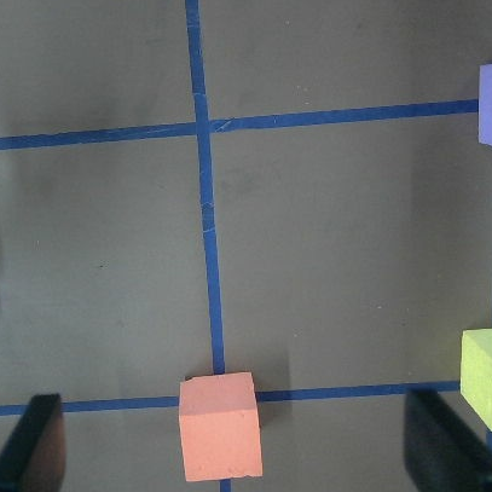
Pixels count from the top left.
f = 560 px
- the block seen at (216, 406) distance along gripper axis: 27 cm
